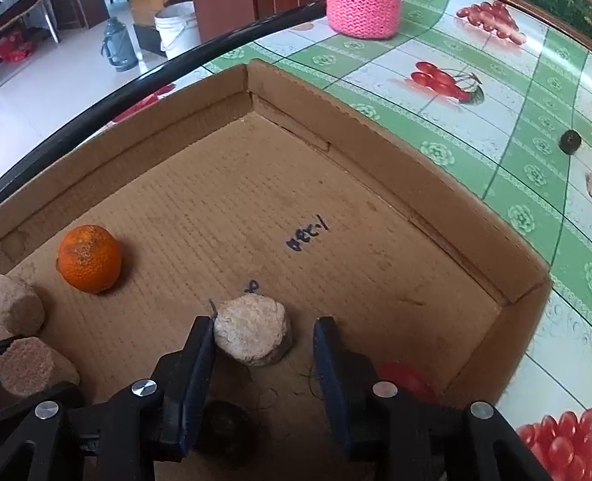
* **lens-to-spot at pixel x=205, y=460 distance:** 10.1 cm.
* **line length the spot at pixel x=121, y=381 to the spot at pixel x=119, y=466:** 7.9 cm.
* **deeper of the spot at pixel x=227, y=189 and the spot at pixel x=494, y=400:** The spot at pixel x=227, y=189.
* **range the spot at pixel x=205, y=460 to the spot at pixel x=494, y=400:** 10.3 cm.
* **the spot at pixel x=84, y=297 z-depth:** 13.4 cm.
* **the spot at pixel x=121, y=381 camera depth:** 11.5 cm.
